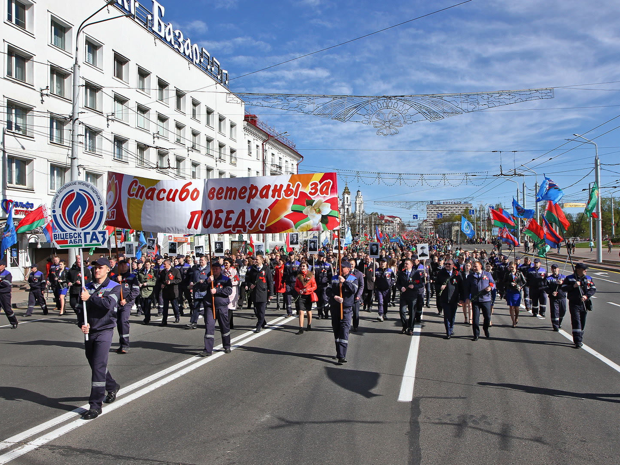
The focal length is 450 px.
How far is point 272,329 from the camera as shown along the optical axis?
1091cm

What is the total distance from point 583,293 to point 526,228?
7.85 m

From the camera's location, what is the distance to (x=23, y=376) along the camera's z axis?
22.0 feet

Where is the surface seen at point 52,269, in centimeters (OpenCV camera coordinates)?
(-856, 123, 1492)

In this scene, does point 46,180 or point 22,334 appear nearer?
point 22,334

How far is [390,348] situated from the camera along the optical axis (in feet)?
28.6

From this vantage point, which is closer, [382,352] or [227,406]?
[227,406]

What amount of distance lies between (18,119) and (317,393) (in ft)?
75.4

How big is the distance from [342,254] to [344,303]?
1287cm

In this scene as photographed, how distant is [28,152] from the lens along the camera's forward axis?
73.2ft

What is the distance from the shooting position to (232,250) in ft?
129

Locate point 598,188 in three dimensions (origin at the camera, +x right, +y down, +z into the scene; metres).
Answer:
(15.91, -2.41, 24.73)

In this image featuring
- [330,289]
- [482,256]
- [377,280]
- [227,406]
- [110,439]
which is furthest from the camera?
[482,256]

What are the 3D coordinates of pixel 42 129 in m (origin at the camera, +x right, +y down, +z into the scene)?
(-13.85, -5.32, 23.24)

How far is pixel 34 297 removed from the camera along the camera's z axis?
1352 centimetres

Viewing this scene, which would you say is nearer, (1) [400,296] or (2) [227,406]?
(2) [227,406]

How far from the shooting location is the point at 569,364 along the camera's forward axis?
735 centimetres

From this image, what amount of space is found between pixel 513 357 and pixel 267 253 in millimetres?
17447

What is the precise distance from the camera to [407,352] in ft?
27.2

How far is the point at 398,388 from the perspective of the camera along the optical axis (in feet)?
19.9

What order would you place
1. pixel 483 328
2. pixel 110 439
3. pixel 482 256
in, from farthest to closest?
pixel 482 256
pixel 483 328
pixel 110 439

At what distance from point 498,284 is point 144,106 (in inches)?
1035

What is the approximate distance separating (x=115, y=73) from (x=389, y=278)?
24.7 metres
